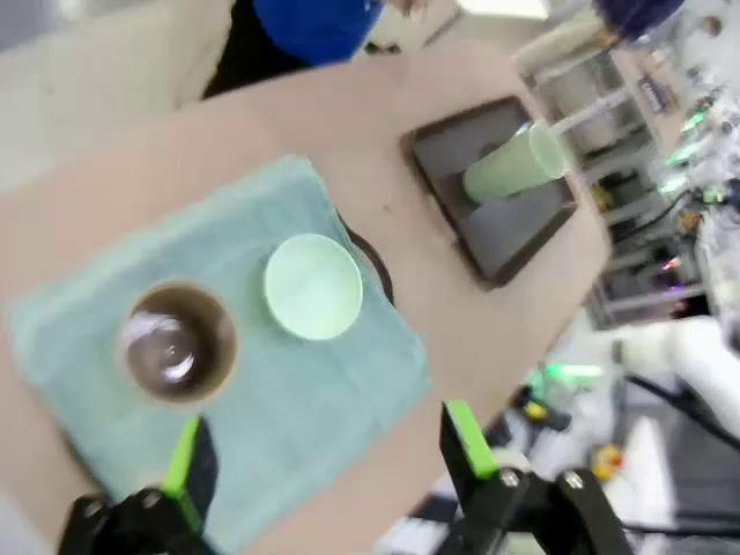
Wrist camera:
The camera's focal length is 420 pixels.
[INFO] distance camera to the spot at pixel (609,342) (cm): 84.0
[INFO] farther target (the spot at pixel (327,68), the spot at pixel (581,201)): spot at pixel (581,201)
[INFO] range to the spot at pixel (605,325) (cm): 235.3
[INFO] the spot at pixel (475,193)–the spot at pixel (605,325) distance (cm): 221.2
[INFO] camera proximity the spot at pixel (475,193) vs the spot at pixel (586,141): spot at pixel (475,193)
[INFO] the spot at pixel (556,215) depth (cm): 80.2
